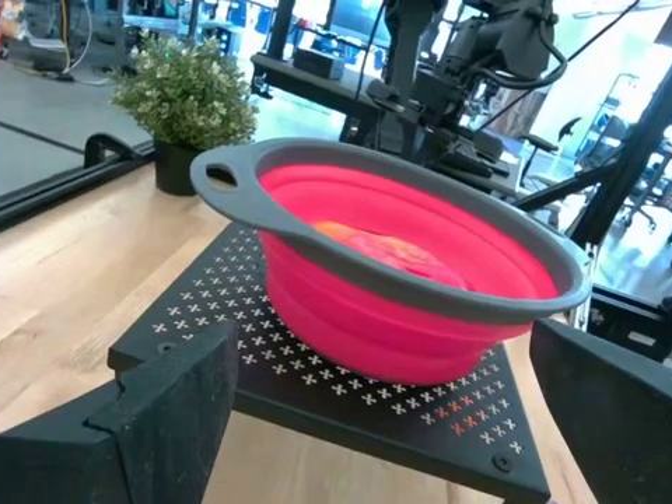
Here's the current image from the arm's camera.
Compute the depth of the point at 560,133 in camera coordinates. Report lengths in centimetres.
483 centimeters
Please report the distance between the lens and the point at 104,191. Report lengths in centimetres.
62 centimeters
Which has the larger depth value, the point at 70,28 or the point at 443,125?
the point at 70,28
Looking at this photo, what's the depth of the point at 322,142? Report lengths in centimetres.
32 centimeters
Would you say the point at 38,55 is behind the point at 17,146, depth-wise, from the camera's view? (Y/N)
Y
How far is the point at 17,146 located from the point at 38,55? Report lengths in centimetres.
185 centimeters
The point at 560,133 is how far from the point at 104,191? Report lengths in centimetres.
516 centimeters
